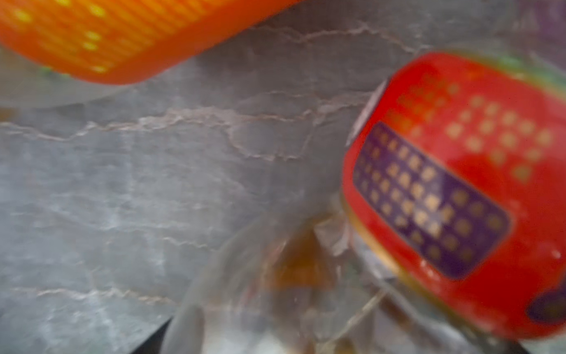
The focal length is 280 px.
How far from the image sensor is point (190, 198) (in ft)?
0.369

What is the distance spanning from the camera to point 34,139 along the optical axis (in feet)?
0.427

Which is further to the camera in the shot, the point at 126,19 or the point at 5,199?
the point at 5,199

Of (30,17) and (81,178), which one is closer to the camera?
(30,17)

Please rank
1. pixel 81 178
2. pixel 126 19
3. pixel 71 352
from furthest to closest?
pixel 71 352 → pixel 81 178 → pixel 126 19

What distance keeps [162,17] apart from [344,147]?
0.190ft

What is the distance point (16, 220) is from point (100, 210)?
0.148 feet

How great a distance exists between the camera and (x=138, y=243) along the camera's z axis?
0.409 ft

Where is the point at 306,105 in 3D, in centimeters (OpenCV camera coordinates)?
(0.8, -2.2, 9.0)

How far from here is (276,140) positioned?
0.316 feet

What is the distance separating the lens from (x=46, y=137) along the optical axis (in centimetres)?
12.8

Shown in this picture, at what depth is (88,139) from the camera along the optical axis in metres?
0.121

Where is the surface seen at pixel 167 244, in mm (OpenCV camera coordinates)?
(-44, 25, 120)

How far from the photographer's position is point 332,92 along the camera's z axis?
87 millimetres

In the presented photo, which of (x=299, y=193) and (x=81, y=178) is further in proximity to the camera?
(x=81, y=178)

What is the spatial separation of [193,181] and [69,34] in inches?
2.36

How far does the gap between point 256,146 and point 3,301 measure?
149 millimetres

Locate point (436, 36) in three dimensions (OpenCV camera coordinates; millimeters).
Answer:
(45, -38, 73)

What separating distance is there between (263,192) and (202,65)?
0.046 meters

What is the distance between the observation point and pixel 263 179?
0.331 ft

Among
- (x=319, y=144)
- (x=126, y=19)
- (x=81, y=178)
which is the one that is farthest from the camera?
(x=81, y=178)

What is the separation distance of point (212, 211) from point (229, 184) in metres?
0.013

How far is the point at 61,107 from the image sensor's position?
12.2 cm
